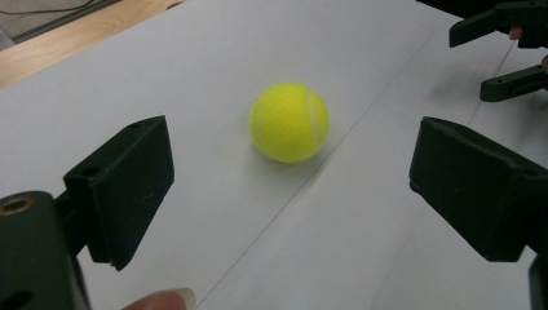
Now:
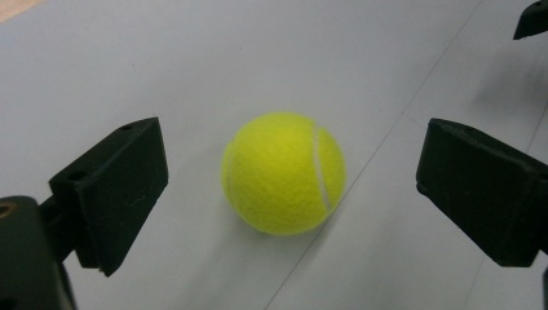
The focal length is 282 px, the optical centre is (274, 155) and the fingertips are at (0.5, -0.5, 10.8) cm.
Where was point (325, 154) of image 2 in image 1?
[315, 107]
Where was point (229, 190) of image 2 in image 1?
[254, 131]
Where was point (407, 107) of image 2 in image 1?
[379, 97]
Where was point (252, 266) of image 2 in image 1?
[267, 190]
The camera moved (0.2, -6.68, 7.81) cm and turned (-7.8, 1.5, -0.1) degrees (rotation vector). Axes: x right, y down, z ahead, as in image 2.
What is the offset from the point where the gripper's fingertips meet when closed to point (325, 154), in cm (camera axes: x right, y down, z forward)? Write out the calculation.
Match in image 1: (315, 107)
Lens distortion: small
Without the rotation = (315, 107) rotated by (7.8, -1.5, 0.1) degrees = (309, 67)
Parallax in y = 67 - 154 = -87 px
Pixels from centre = 67 - 155 = -88 px
Depth = (focal length · move down - pixels from centre · move ahead) / parallax = (282 · (-6.68) - (-88) · 7.81) / (-87) = (-1883.76 - (-687.28)) / (-87) = -1196.48 / (-87) = 13.8 cm
Right of the camera = (x - centre x) · depth / focal length = (325 - 274) · 13.8 / 282 = 2.5 cm
Down from the camera = (y - centre y) · depth / focal length = (154 - 155) · 13.8 / 282 = 0.0 cm
Offset = (right, down, depth) - fingertips = (2.5, 0.0, 13.8) - (0.5, -0.5, 10.8) = (2.0, 0.5, 3.0) cm
Between the fingers? no
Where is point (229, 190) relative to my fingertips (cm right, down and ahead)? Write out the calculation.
Match in image 1: (254, 131)
Lens distortion: small
Without the rotation = (254, 131) rotated by (7.8, -1.5, 0.1) degrees = (246, 91)
Parallax in y = 91 - 190 = -99 px
Pixels from centre = 91 - 155 = -64 px
Depth = (focal length · move down - pixels from centre · move ahead) / parallax = (282 · (-6.68) - (-64) · 7.81) / (-99) = (-1883.76 - (-499.84)) / (-99) = -1383.92 / (-99) = 14.0 cm
Right of the camera = (x - centre x) · depth / focal length = (229 - 274) · 14.0 / 282 = -2.2 cm
Down from the camera = (y - centre y) · depth / focal length = (190 - 155) · 14.0 / 282 = 1.7 cm
Offset = (right, down, depth) - fingertips = (-2.2, 1.7, 14.0) - (0.5, -0.5, 10.8) = (-2.7, 2.2, 3.2) cm
Between the fingers? no
